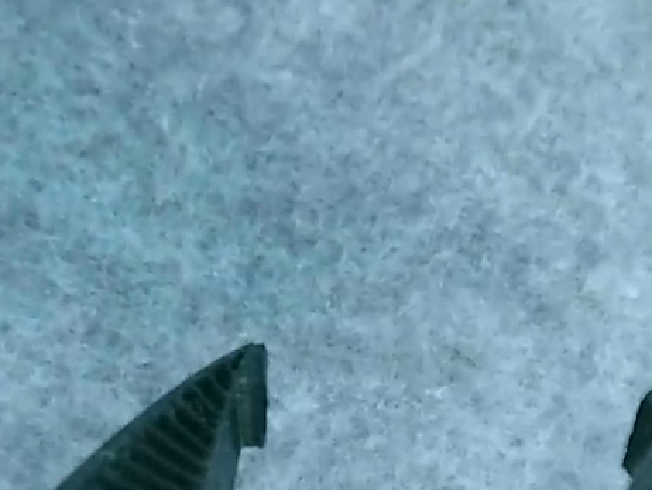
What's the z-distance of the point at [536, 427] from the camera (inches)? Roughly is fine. 6 inches
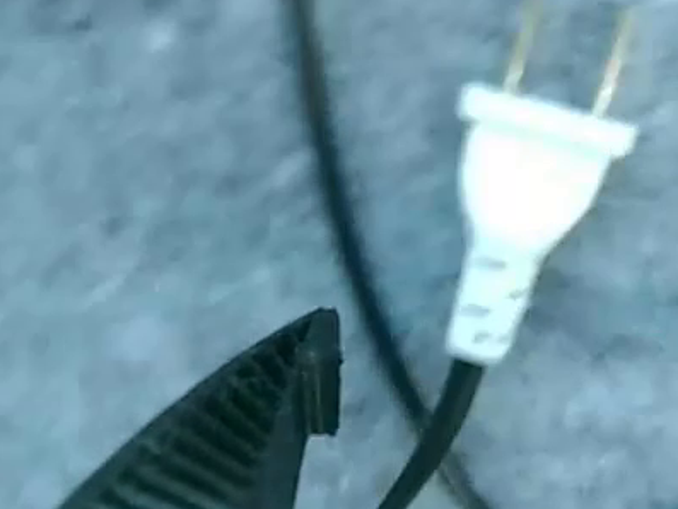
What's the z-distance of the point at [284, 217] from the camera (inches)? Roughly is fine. 5 inches
